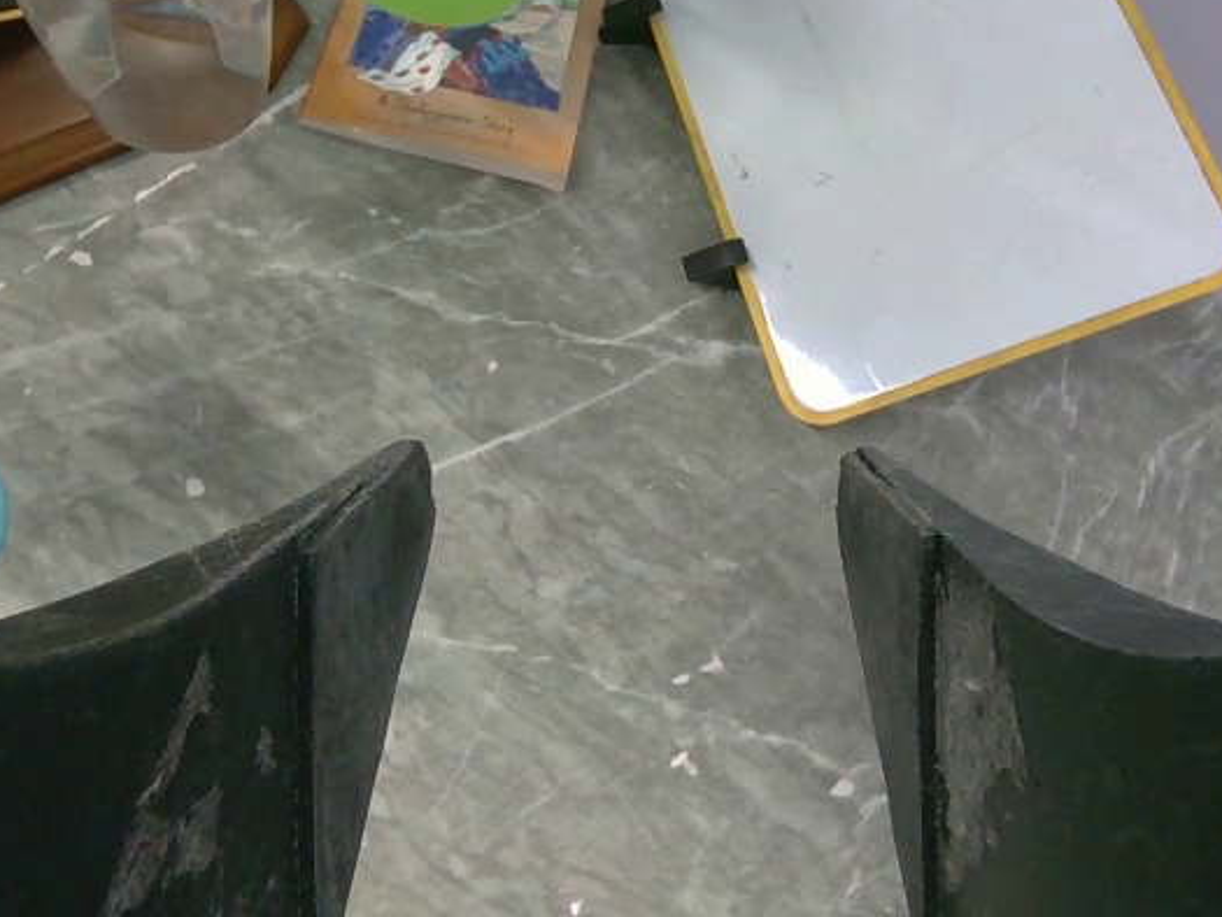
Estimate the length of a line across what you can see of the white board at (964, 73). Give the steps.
Real size ≈ 20.4 cm
Endpoints: (705, 165), (1126, 16)
Size in pixels = sqrt((1126 - 705)^2 + (165 - 16)^2) = 447 px
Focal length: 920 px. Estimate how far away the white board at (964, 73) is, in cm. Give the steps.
Distance from the camera = focal length * real size / size in pixels = 920 * 20.4 / 447 = 42.0 cm
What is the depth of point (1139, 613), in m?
0.08
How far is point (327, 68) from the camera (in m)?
0.44
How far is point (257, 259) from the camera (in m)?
0.40
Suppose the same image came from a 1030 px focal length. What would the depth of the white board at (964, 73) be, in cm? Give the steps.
Distance from the camera = focal length * real size / size in pixels = 1030 * 20.4 / 447 = 47.0 cm
